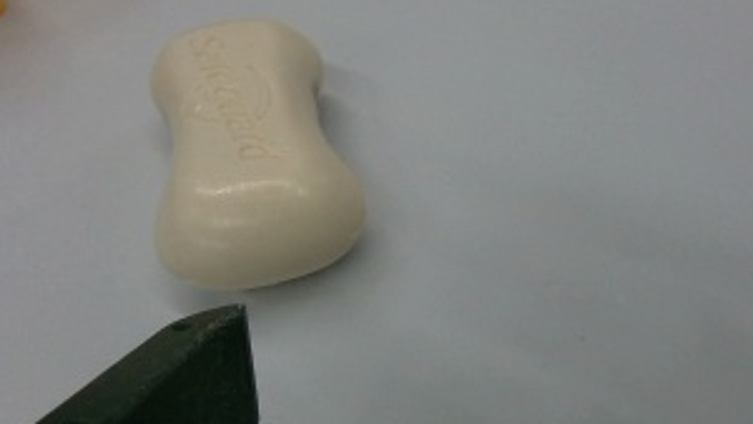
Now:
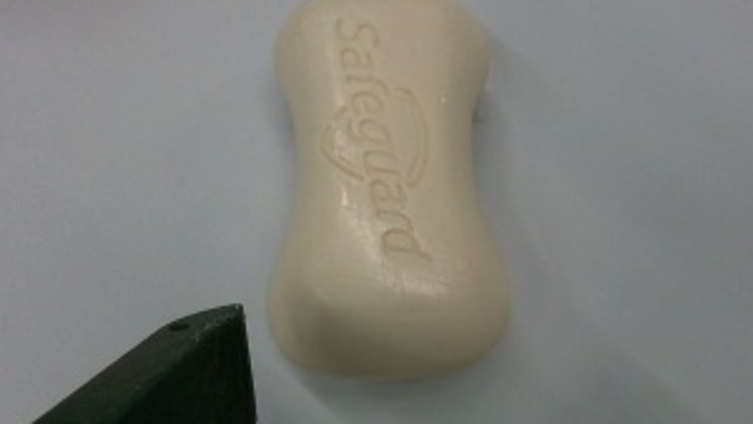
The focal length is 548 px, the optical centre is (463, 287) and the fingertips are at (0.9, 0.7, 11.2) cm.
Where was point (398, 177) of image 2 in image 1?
[248, 116]
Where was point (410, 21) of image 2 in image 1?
[247, 30]
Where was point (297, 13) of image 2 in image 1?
[163, 50]
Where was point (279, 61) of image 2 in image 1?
[154, 86]
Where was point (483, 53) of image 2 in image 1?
[312, 49]
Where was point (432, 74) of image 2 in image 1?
[269, 56]
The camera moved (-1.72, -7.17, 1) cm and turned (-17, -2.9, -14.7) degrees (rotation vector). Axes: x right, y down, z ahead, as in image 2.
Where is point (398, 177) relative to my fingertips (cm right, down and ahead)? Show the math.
In image 1: (248, 116)
Lens distortion: small
Without the rotation = (248, 116) rotated by (17, 2.9, 14.7) degrees = (326, -137)
Shift in y = -137 − 177 = -314 px
Pixels from centre = -137 − 287 = -424 px
Depth = (focal length × move down − pixels from centre × move ahead) / shift = (548 × (-7.17) − (-424) × 1) / (-314) = (-3929.16 − (-424)) / (-314) = -3505.16 / (-314) = 11.2 cm
Right of the camera = (x − centre x) × depth / focal length = (398 − 463) × 11.2 / 548 = -1.3 cm
Down from the camera = (y − centre y) × depth / focal length = (177 − 287) × 11.2 / 548 = -2.2 cm
Offset = (right, down, depth) − fingertips = (-1.3, -2.2, 11.2) − (0.9, 0.7, 11.2) = (-2.2, -2.9, 0.0) cm
Between the fingers? no
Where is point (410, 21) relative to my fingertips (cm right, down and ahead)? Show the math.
In image 1: (247, 30)
Lens distortion: small
Without the rotation = (247, 30) rotated by (17, 2.9, 14.7) degrees = (343, -258)
Shift in y = -258 − 21 = -279 px
Pixels from centre = -258 − 287 = -545 px
Depth = (focal length × move down − pixels from centre × move ahead) / shift = (548 × (-7.17) − (-545) × 1) / (-279) = (-3929.16 − (-545)) / (-279) = -3384.16 / (-279) = 12.1 cm
Right of the camera = (x − centre x) × depth / focal length = (410 − 463) × 12.1 / 548 = -1.2 cm
Down from the camera = (y − centre y) × depth / focal length = (21 − 287) × 12.1 / 548 = -5.9 cm
Offset = (right, down, depth) − fingertips = (-1.2, -5.9, 12.1) − (0.9, 0.7, 11.2) = (-2.1, -6.6, 0.9) cm
Between the fingers? no
